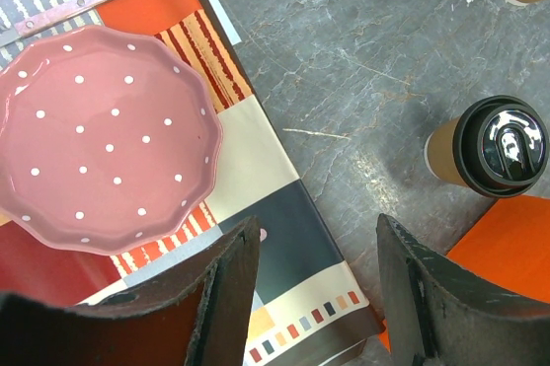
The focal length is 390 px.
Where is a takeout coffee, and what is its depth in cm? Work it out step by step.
Pixel: (500, 146)
Edges: (450, 182), (540, 118)
Apparent size = sqrt((540 - 450)**2 + (182 - 118)**2) = 110 px
Physical size ~ 9.3 cm
Depth = focal length * physical size / apparent size = 390 * 9.3 / 110 = 33.0 cm
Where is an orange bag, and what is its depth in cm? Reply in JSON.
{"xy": [544, 252], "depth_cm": 31.8}
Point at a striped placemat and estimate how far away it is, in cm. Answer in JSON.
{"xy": [259, 167], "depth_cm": 37.6}
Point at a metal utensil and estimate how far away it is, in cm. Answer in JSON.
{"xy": [74, 6], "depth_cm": 34.4}
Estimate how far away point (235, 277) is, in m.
0.106
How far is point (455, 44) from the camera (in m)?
0.425
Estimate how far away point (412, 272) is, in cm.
9.2
